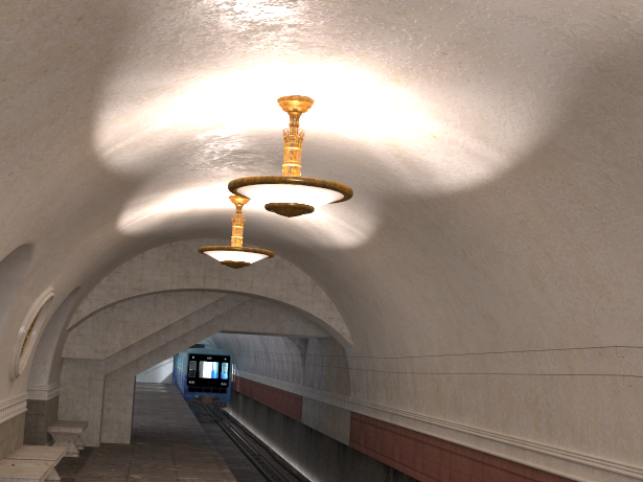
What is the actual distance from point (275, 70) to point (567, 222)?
2.57 m

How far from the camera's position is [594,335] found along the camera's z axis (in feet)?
25.8

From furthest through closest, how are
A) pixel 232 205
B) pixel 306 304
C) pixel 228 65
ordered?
pixel 306 304, pixel 232 205, pixel 228 65

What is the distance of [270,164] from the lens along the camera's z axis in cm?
1012

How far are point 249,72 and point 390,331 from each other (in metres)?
8.14

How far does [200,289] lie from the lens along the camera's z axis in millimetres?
16909

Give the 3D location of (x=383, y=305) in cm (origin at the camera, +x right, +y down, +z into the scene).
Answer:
(92, 98, 1396)

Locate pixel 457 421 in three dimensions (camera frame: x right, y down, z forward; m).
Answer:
(1.71, 2.28, 11.71)

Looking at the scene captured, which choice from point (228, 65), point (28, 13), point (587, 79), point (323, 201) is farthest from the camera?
point (323, 201)

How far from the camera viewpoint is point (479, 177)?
7.92 metres

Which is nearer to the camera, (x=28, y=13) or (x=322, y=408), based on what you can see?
(x=28, y=13)

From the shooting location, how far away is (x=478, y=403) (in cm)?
1097

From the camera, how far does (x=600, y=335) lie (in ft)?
25.5

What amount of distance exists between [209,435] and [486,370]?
82.3 ft

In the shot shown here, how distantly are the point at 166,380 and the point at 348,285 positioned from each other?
40.3 metres

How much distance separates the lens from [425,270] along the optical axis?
36.7 feet

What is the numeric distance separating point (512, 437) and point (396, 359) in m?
4.55

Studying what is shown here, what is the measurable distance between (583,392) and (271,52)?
13.9 feet

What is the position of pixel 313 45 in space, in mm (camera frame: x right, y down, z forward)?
(-57, -1298, 6205)

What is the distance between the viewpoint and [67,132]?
6320 millimetres

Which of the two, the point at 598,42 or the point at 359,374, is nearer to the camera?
the point at 598,42

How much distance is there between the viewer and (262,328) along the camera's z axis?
1931 cm

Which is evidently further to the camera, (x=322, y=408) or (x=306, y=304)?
(x=322, y=408)
